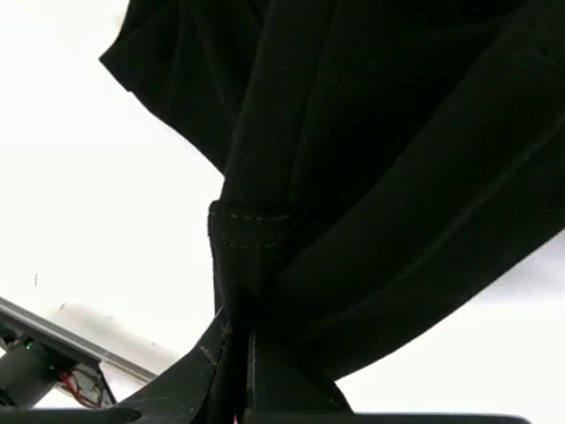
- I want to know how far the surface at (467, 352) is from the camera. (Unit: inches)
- 10.1 in
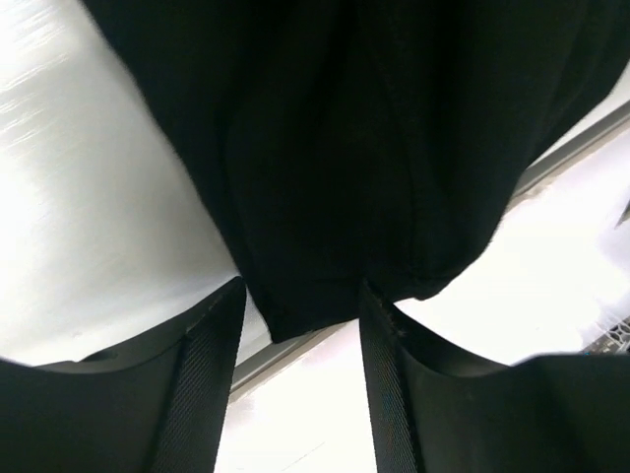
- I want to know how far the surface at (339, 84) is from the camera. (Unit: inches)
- 4.3 in
